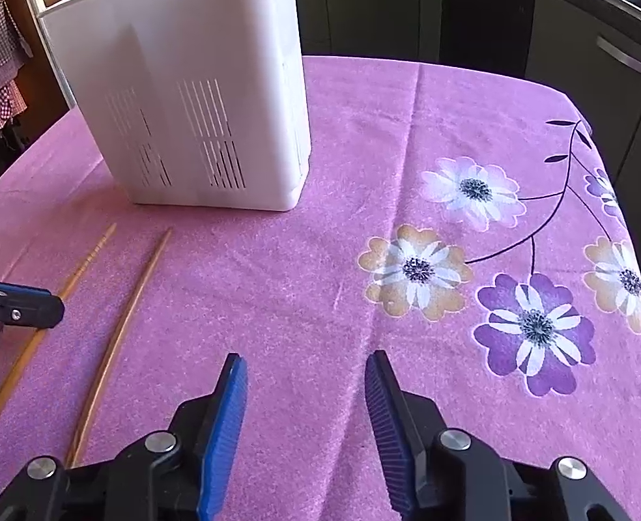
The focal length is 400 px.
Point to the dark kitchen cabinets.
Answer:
(630, 100)

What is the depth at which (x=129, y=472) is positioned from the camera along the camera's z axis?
2.43 inches

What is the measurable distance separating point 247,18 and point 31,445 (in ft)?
0.78

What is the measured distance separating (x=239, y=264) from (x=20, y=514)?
18.4 centimetres

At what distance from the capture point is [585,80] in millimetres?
595

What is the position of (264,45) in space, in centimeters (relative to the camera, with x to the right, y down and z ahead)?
(-2.5, -9.8, 16.3)

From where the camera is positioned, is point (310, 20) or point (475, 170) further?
point (310, 20)

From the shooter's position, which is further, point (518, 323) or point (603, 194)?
point (603, 194)

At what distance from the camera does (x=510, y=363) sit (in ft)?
0.57

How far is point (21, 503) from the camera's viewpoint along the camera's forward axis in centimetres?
4.7

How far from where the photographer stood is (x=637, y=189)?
0.52 m

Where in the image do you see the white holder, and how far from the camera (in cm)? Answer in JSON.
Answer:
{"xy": [199, 100], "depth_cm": 19.0}

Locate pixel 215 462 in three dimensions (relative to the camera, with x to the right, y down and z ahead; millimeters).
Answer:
(-21, 41, 72)

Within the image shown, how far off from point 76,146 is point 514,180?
402 millimetres

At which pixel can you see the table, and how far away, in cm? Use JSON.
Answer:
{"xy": [337, 256], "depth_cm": 22.4}

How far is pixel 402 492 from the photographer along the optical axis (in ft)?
0.23

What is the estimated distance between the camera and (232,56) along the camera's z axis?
0.17 metres

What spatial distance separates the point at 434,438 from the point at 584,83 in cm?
81.5

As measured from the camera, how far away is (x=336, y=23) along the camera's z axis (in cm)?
150.2

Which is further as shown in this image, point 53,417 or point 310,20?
point 310,20
